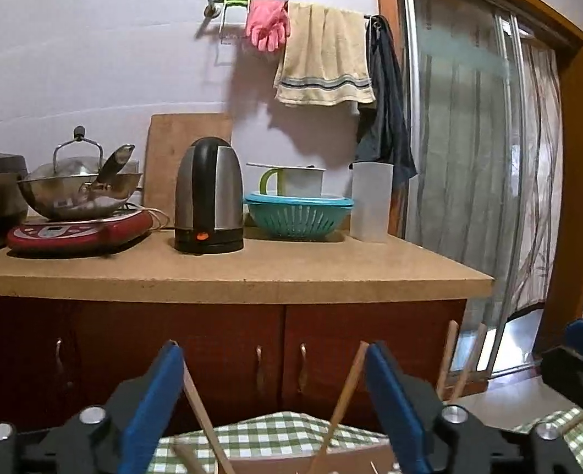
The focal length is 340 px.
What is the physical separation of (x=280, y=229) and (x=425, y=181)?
0.91 metres

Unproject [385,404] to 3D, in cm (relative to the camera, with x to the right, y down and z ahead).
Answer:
(3.0, 5.1, 9.2)

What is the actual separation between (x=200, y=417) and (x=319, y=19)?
1.08 metres

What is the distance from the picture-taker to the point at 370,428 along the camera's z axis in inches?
24.08

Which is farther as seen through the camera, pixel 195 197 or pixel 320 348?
pixel 195 197

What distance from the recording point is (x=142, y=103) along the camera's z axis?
947 millimetres

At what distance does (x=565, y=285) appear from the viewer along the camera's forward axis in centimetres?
157.8

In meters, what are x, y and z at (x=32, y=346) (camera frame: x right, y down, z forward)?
(-0.476, 0.193, 0.466)

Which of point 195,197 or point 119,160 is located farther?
point 195,197

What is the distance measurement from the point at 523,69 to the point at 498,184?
63.8 centimetres

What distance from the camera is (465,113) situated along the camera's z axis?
1433mm

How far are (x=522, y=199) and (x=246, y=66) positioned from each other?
1358 millimetres

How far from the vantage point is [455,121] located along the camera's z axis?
1.43m

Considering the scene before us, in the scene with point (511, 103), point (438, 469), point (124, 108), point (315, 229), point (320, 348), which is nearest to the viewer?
point (438, 469)

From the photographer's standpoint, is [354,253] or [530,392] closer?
[354,253]

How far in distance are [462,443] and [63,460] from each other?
93 mm

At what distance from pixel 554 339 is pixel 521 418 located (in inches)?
28.31

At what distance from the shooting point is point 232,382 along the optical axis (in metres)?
0.54

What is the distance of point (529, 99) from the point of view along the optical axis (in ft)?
4.91

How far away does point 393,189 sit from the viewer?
104.2 centimetres

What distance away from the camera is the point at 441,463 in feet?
0.20

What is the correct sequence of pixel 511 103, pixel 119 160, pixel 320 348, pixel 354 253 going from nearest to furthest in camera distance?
pixel 119 160, pixel 320 348, pixel 354 253, pixel 511 103

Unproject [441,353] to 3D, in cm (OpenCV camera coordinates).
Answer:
(30.6, 22.8, 61.0)
